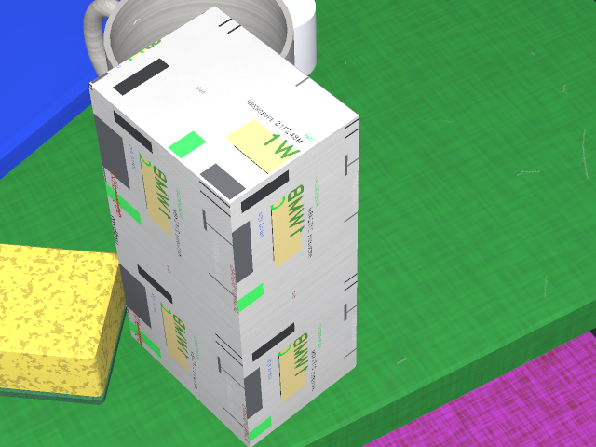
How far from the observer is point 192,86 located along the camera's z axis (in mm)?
646

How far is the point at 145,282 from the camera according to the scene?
0.72 meters

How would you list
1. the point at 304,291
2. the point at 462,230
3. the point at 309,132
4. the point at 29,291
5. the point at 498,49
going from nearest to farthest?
1. the point at 309,132
2. the point at 304,291
3. the point at 29,291
4. the point at 462,230
5. the point at 498,49

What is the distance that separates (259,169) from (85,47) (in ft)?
1.05

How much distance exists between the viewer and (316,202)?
65.1cm

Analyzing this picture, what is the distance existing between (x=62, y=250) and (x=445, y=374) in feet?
0.63

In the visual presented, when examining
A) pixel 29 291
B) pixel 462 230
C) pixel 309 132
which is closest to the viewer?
pixel 309 132

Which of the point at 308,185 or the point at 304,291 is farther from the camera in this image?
the point at 304,291

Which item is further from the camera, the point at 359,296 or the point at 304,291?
the point at 359,296

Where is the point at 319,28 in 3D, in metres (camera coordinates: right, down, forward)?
(0.013, -0.112, 0.920)

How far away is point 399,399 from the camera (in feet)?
2.49

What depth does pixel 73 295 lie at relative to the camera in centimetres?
74.8

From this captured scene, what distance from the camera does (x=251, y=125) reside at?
631mm

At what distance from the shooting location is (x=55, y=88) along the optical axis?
0.89 metres

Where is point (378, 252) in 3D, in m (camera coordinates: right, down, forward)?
(0.041, 0.015, 0.813)

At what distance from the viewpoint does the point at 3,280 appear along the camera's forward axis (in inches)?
29.72

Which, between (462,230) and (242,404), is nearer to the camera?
(242,404)

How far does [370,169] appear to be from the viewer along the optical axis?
2.787 feet

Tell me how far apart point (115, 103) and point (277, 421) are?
18.4 centimetres

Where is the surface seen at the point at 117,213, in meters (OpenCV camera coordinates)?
(-0.079, -0.004, 0.705)

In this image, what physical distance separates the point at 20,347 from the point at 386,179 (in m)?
0.22

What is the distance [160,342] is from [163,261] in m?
0.07

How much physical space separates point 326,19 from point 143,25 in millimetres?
153
